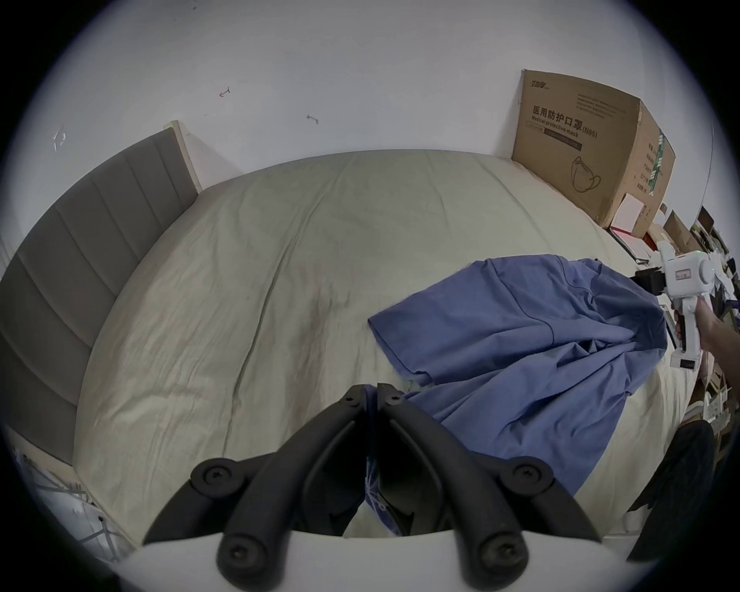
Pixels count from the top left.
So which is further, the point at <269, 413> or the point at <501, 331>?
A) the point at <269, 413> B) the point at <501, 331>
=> B
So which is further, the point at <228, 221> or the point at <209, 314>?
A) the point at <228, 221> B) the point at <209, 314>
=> A
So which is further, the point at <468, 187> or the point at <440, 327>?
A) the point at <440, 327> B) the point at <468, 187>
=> B
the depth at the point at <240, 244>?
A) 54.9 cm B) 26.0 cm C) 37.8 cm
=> C
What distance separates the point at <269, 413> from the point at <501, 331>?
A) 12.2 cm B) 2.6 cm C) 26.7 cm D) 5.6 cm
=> C
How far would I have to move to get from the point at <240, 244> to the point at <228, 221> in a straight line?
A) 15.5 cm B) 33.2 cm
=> A
